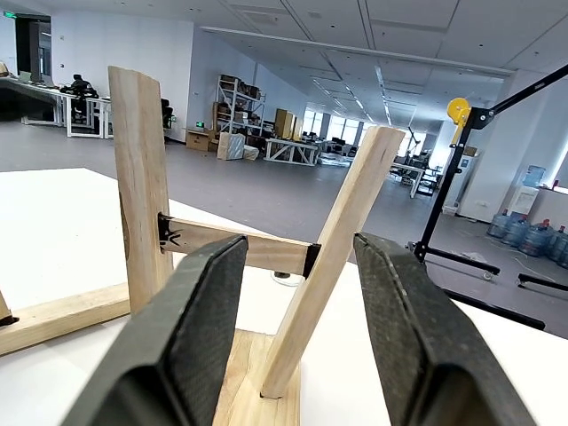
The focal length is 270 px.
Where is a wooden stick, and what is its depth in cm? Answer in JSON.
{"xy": [377, 151], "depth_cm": 17.3}
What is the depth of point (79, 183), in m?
0.65
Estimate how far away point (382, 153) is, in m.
0.17
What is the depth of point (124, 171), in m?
0.17
